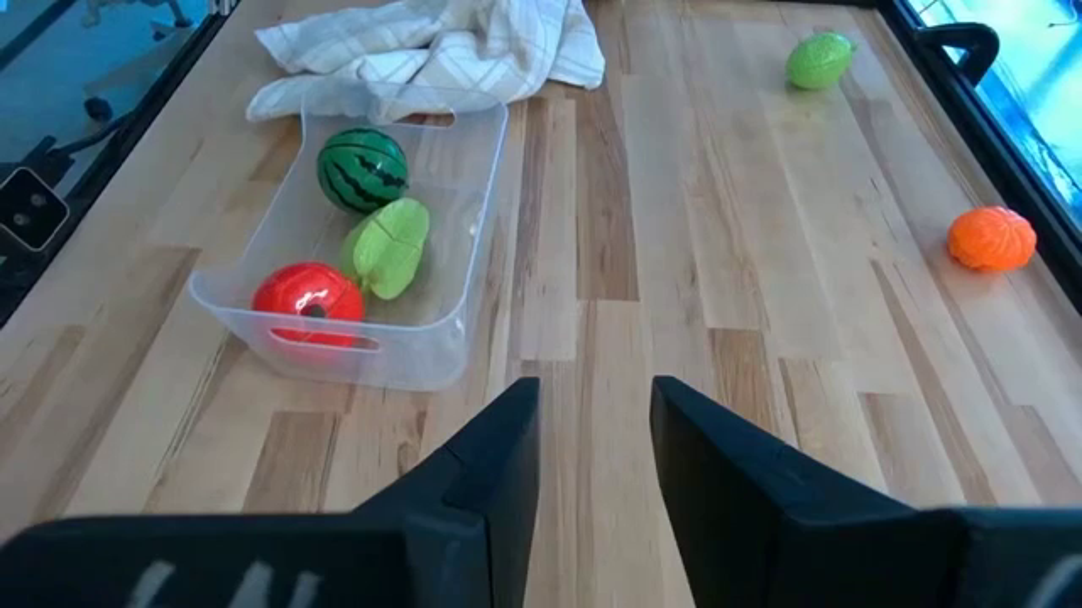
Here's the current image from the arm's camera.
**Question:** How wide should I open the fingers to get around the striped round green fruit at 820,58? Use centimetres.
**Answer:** 5.0 centimetres

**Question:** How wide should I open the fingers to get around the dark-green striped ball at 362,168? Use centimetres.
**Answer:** 5.7 centimetres

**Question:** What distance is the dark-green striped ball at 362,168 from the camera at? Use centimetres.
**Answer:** 36.1 centimetres

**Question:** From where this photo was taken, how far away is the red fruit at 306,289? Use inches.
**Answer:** 11.8 inches

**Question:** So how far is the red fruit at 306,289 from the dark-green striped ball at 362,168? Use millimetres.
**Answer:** 103 millimetres

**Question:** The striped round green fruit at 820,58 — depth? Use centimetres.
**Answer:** 50.8 centimetres

